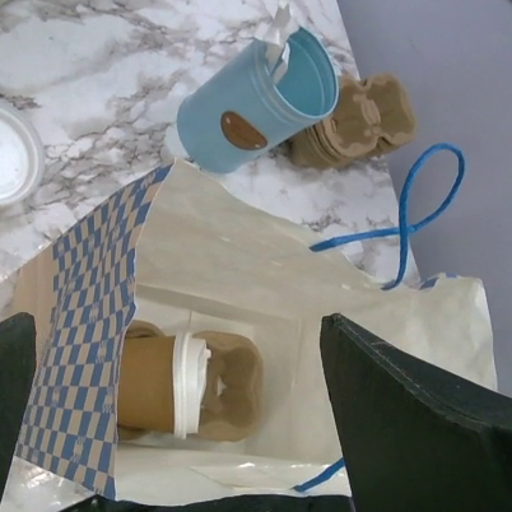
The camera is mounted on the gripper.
Right or left: which way would the bag seen at (172, 254) need to move to be horizontally centred in the frame? Answer: right
Take the blue cup as the reference point: in the frame, is the bag seen at (172, 254) up or down from it? Answer: down
Is the blue cup too wide for gripper fingers that max out at 0.2 m? Yes or no? Answer: no
